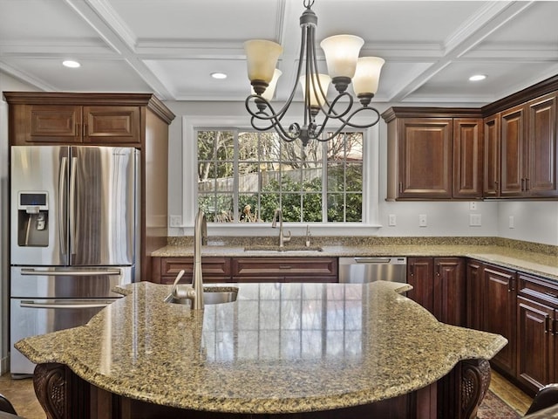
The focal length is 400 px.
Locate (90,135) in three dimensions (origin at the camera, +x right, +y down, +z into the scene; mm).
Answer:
(-1587, -619, 3385)

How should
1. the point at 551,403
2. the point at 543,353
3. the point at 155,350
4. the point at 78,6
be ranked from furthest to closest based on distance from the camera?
the point at 543,353, the point at 78,6, the point at 155,350, the point at 551,403

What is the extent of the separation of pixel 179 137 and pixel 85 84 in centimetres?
98

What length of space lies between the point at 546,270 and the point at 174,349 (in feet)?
8.39

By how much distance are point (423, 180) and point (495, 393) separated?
190 centimetres

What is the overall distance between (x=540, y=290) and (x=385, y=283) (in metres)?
1.17

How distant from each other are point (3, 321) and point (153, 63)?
2.41 m

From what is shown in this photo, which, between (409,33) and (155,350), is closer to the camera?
(155,350)

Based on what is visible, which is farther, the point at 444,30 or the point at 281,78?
the point at 281,78

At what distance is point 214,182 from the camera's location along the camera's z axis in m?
4.34

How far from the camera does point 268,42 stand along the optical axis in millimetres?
1822

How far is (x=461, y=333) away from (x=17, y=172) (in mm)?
3322

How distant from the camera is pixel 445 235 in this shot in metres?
4.25

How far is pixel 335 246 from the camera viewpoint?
4.07 metres

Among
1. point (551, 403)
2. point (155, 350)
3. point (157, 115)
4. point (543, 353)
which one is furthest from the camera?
point (157, 115)

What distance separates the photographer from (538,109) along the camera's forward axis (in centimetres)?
303

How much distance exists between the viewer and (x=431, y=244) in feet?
13.9

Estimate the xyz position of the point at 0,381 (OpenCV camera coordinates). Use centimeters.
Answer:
(-218, 134, 315)

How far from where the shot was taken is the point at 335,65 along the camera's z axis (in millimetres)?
1834

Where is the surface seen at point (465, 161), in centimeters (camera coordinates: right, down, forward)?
(179, -47, 387)

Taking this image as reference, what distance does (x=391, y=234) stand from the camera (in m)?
4.26

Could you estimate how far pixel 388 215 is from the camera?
4.27 m

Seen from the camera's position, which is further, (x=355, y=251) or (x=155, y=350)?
(x=355, y=251)
